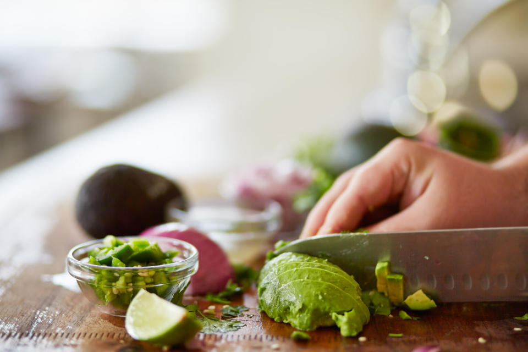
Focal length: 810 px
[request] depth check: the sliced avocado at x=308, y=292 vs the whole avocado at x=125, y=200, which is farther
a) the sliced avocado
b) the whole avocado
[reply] b
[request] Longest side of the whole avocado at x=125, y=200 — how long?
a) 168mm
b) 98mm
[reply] b
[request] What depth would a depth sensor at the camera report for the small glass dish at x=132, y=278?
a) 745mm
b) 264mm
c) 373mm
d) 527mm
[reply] d
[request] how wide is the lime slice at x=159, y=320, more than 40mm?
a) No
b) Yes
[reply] a
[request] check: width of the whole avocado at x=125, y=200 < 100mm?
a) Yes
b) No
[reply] a
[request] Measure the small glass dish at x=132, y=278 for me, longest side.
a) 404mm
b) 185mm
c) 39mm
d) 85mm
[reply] d
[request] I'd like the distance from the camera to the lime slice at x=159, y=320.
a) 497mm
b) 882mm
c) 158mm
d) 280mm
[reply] a
